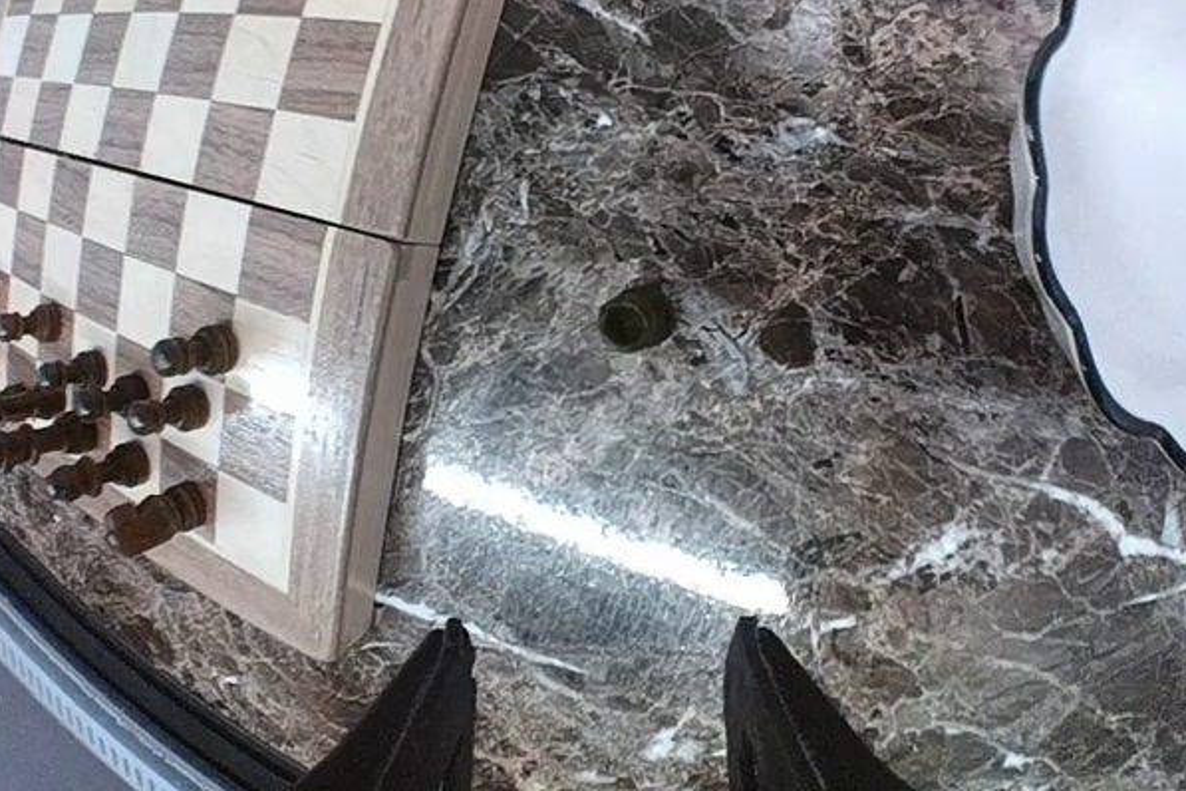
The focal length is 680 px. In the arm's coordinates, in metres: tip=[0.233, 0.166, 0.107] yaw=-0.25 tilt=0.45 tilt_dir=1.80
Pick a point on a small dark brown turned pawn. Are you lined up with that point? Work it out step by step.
Small dark brown turned pawn: at (175, 511)
Where the gripper would land: (676, 481)
Error right in the picture ≈ -0.159 m
Error up in the picture ≈ -0.017 m
Picture right, in the arm's axes = (cos(yaw), sin(yaw)) = (cos(-0.25), sin(-0.25)) = (0.969, -0.247)
Picture up, in the arm's axes = (-sin(yaw), cos(yaw)) = (0.247, 0.969)
Move = error right × picture right + error up × picture up = -0.159 × (0.969, -0.247) + (-0.017) × (0.247, 0.969) = (-0.158, 0.023) m
New position = tip + move = (0.233, 0.166) + (-0.158, 0.023) = (0.075, 0.189) m
Distance to move = √((-0.158)² + 0.023²) = 0.160 m
Lined up (within 0.02 m)? 0.160 ≥ 0.02, so no
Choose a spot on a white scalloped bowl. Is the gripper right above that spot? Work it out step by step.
White scalloped bowl: at (1135, 126)
Where the gripper would land: (676, 481)
Error right in the picture ≈ 0.132 m
Error up in the picture ≈ 0.101 m
Picture right, in the arm's axes = (cos(yaw), sin(yaw)) = (cos(-0.25), sin(-0.25)) = (0.969, -0.247)
Picture up, in the arm's axes = (-sin(yaw), cos(yaw)) = (0.247, 0.969)
Move = error right × picture right + error up × picture up = 0.132 × (0.969, -0.247) + 0.101 × (0.247, 0.969) = (0.153, 0.065) m
New position = tip + move = (0.233, 0.166) + (0.153, 0.065) = (0.386, 0.231) m
Distance to move = √(0.153² + 0.065²) = 0.166 m
Lined up (within 0.02 m)? 0.166 ≥ 0.02, so no
